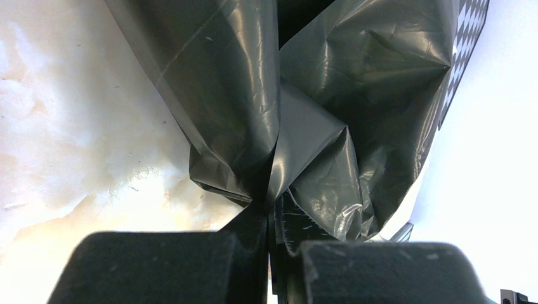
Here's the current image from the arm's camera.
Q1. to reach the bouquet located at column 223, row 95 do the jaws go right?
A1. no

